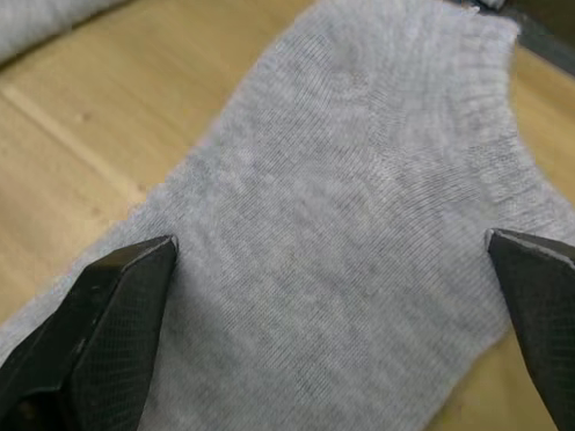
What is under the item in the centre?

A light wooden surface

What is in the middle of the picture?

It is a grey knitted item that looks like a sock.

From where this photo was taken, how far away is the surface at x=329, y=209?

roughly 11.4 cm

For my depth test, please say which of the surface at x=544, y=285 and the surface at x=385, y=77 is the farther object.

the surface at x=385, y=77

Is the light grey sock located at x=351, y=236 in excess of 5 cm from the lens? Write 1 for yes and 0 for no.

1

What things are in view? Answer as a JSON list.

["grey knitted sock", "another piece of grey fabric", "light wooden surface", "black gripper fingers"]

